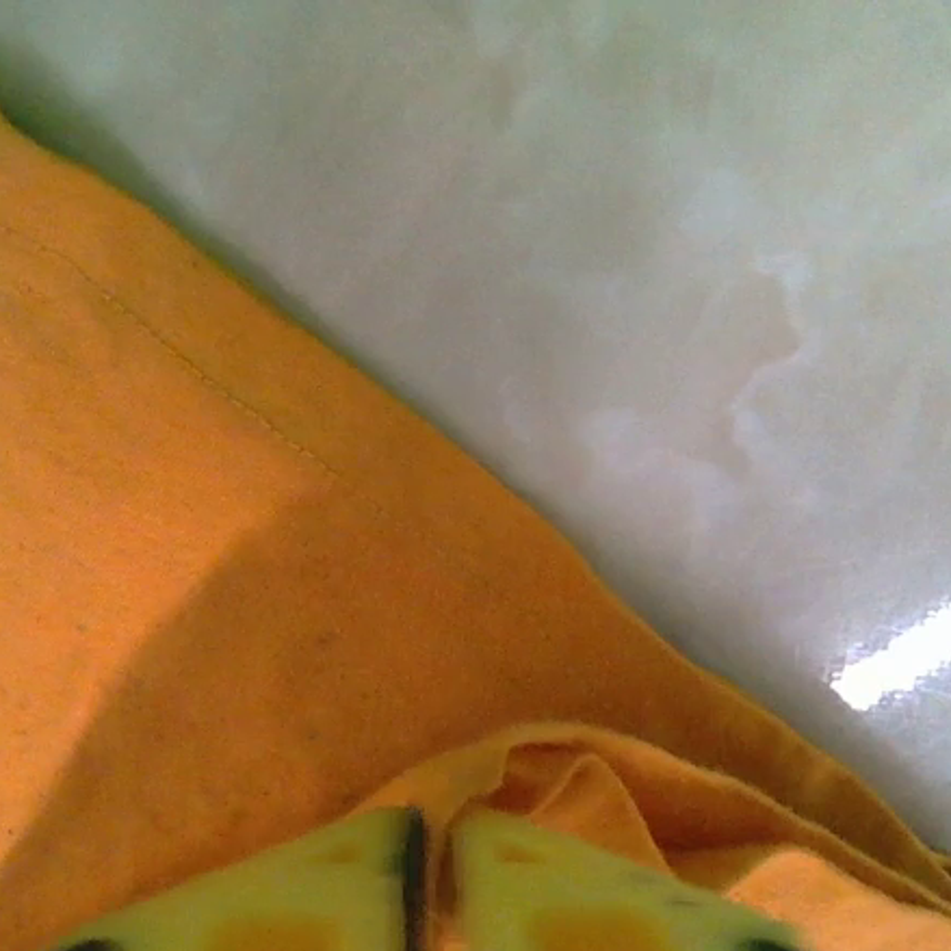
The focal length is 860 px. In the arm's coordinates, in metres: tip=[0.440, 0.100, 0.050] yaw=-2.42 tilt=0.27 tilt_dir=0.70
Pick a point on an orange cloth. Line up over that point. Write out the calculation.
Orange cloth: pixel (115, 590)
Spot straight below the gripper: (496, 667)
Error right in the picture: about -0.063 m
Error up in the picture: about 0.003 m
Picture right, in the arm's axes = (cos(yaw), sin(yaw)) = (cos(-2.42), sin(-2.42)) = (-0.751, -0.661)
Picture up, in the arm's axes = (-sin(yaw), cos(yaw)) = (0.661, -0.751)
Move = error right * picture right + error up * picture up = -0.063 * (-0.751, -0.661) + 0.003 * (0.661, -0.751) = (0.049, 0.039) m
New position = tip + move = (0.440, 0.100) + (0.049, 0.039) = (0.489, 0.139) m
Distance to move = sqrt(0.049^2 + 0.039^2) = 0.063 m
Lined up before the move (within 0.02 m)? 0.063 >= 0.02, so no
